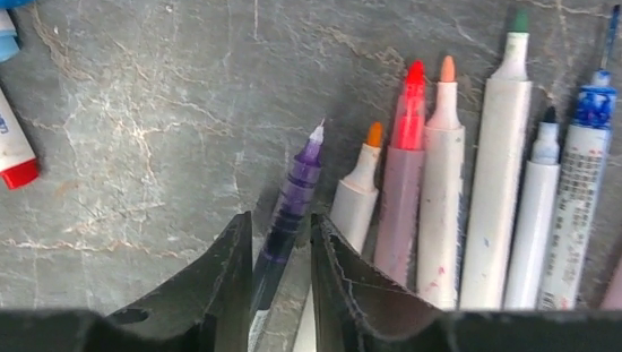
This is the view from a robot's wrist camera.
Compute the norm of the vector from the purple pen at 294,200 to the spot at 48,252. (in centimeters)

8.9 cm

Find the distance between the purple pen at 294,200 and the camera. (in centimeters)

14.8 cm

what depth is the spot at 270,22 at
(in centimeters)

14.6 cm

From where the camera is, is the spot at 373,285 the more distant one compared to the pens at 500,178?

No

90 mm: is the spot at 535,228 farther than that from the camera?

Yes

